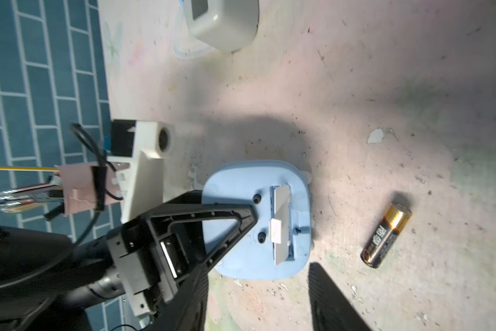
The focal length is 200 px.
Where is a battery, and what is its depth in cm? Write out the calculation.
Pixel: (397, 214)
Endpoints: (367, 264), (403, 205)
Span in pixels = sqrt((403 - 367)^2 + (264 - 205)^2) = 69 px
Actual span: about 5.0 cm
Depth = focal length * actual span / span in pixels = 200 * 5.0 / 69 = 14.5 cm
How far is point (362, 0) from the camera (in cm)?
15.1
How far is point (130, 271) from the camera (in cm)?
14.8
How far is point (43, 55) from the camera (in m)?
0.45
